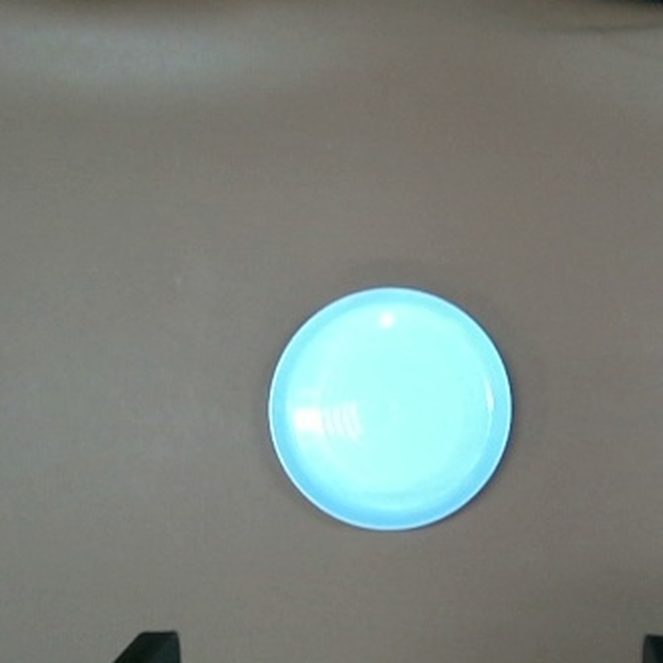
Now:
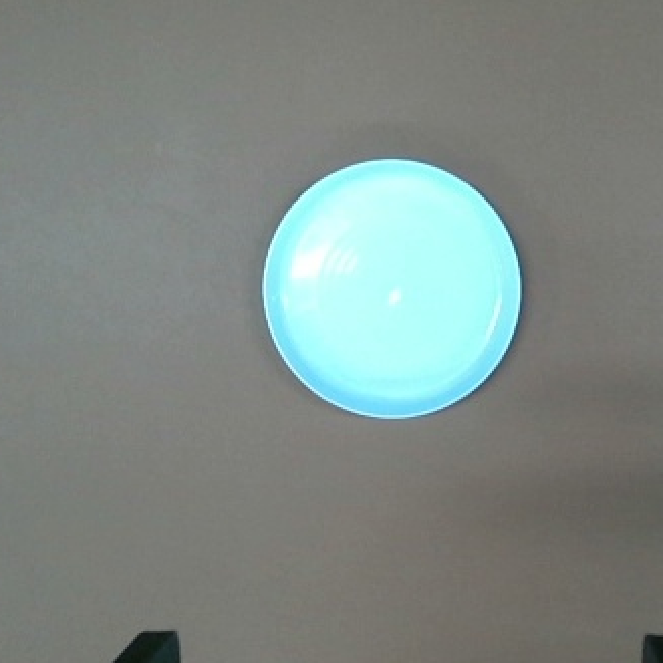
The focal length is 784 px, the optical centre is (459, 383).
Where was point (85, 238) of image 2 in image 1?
[105, 363]
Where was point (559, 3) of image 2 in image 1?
[538, 156]
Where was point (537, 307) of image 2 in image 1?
[527, 422]
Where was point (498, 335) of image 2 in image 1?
[491, 449]
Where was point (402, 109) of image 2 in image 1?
[400, 246]
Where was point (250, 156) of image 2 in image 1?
[262, 288]
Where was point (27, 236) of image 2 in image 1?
[51, 361]
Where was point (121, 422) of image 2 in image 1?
[126, 537]
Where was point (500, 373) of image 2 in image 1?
[494, 486]
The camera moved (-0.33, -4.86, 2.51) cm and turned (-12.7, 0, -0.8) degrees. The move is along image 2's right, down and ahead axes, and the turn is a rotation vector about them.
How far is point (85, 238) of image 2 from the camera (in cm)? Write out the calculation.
In image 1: (105, 363)
Lens distortion: small
Without the rotation = (105, 363) rotated by (12.7, 0, 0.8) degrees = (95, 180)
Parallax in y = 180 − 238 = -58 px
Pixels from centre = 180 − 383 = -203 px
Depth = (focal length × move down − pixels from centre × move ahead) / parallax = (784 × (-4.86) − (-203) × 2.51) / (-58) = (-3810.24 − (-509.53)) / (-58) = -3300.71 / (-58) = 56.9 cm
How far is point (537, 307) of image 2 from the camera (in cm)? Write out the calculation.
In image 1: (527, 422)
Lens distortion: small
Without the rotation = (527, 422) rotated by (12.7, 0, 0.8) degrees = (529, 248)
Parallax in y = 248 − 307 = -59 px
Pixels from centre = 248 − 383 = -135 px
Depth = (focal length × move down − pixels from centre × move ahead) / parallax = (784 × (-4.86) − (-135) × 2.51) / (-59) = (-3810.24 − (-338.85)) / (-59) = -3471.39 / (-59) = 58.8 cm
